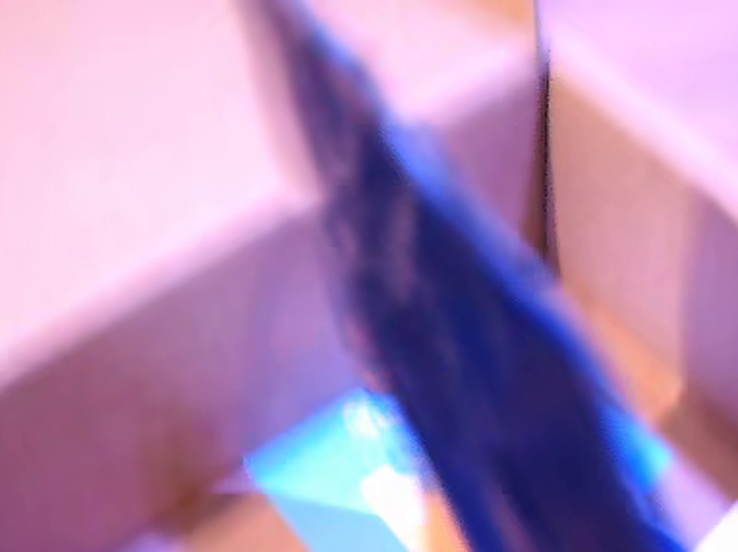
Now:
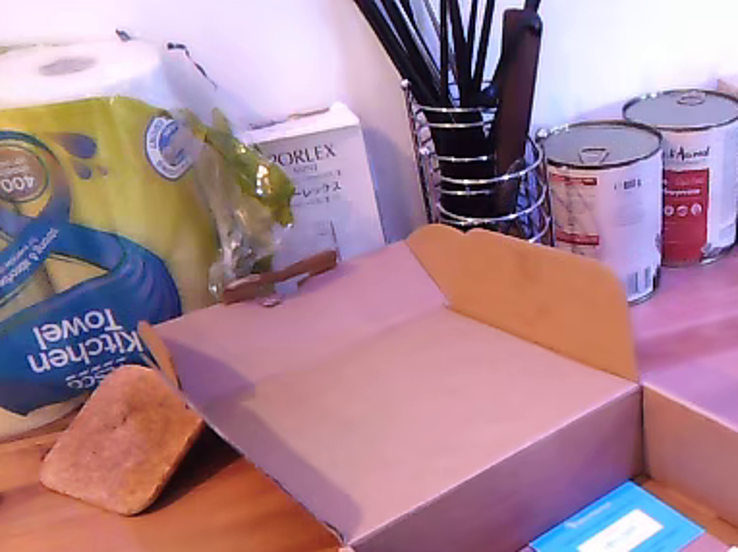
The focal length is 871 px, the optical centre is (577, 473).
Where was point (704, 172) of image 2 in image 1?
out of view
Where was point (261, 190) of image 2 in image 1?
out of view
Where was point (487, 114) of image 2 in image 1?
out of view
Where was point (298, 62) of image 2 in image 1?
out of view
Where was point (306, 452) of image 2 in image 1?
out of view
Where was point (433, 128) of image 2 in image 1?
out of view
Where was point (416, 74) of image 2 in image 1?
out of view
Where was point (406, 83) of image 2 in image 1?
out of view
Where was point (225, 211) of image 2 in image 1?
out of view
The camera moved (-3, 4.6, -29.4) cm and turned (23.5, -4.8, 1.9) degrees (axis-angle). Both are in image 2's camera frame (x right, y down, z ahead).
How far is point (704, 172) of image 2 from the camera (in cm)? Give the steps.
Match in image 1: out of view, so can't triangulate
Depth by eye ~ 71.0 cm
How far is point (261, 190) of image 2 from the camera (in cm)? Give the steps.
Match in image 1: out of view, so can't triangulate
Depth by eye ~ 57.0 cm
